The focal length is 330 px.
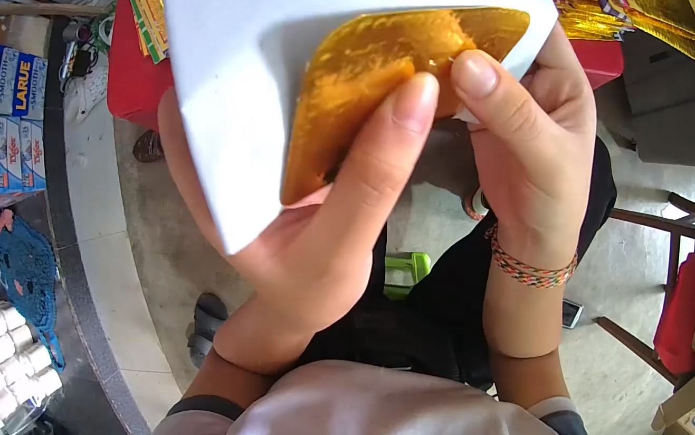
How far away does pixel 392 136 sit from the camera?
0.082m

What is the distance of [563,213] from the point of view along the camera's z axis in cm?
12.0

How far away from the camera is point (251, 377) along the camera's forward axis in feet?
0.809

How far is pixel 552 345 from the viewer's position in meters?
0.255

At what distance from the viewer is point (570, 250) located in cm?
15.5

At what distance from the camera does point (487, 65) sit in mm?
87

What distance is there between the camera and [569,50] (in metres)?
0.101

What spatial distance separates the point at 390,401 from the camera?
21.3 centimetres
